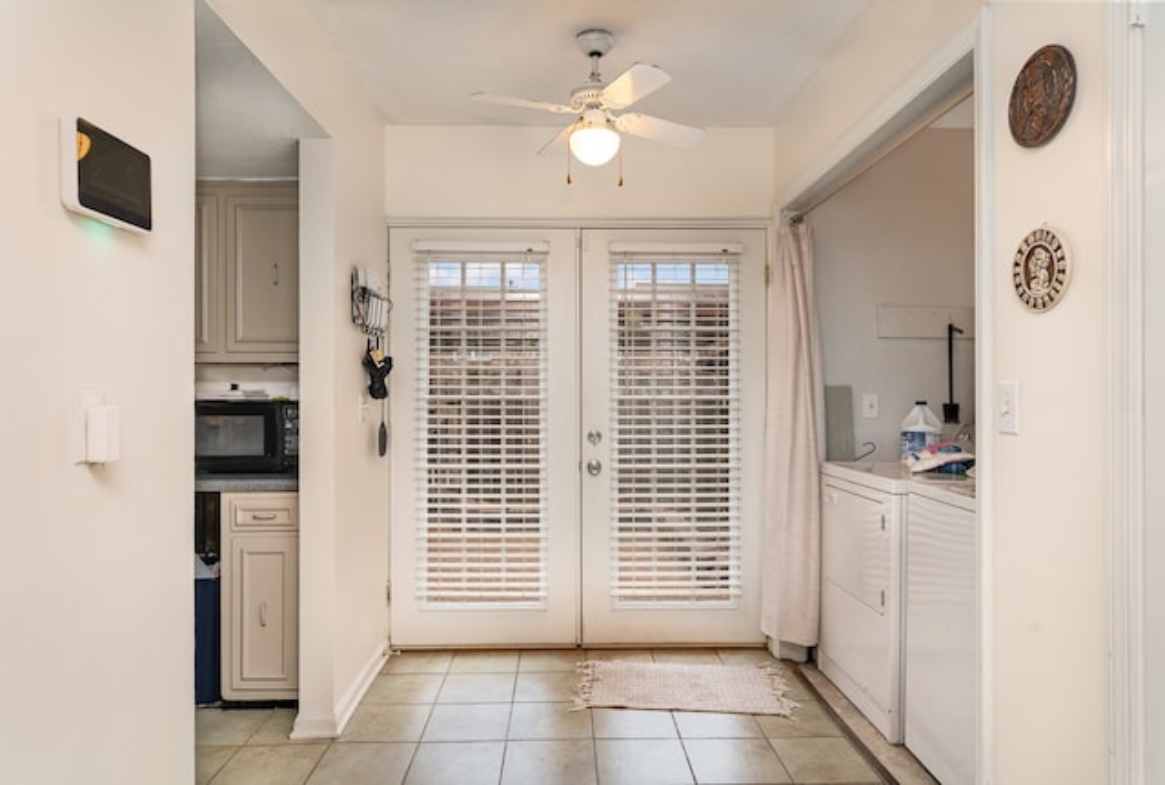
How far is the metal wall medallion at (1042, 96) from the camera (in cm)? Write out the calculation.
Edges: (1058, 44), (1027, 148)
Physical size ~ 23.0 cm
Size in pixels = sqrt((1058 - 1027)**2 + (148 - 44)**2) = 109 px
Focal length ~ 730 px
Depth = focal length * physical size / size in pixels = 730 * 23.0 / 109 = 154.0 cm
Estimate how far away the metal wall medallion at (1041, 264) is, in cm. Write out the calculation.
Edges: (1041, 226), (1041, 313)
Physical size ~ 18.6 cm
Size in pixels = 313 - 226 = 87 px
Depth = focal length * physical size / size in pixels = 730 * 18.6 / 87 = 156.1 cm
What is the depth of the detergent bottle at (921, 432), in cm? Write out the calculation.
Edges: (916, 400), (916, 456)
Physical size ~ 24.1 cm
Size in pixels = 456 - 400 = 56 px
Depth = focal length * physical size / size in pixels = 730 * 24.1 / 56 = 314.2 cm
